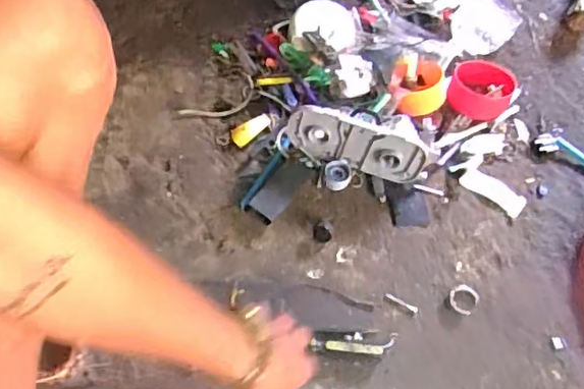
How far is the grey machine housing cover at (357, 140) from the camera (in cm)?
82.3
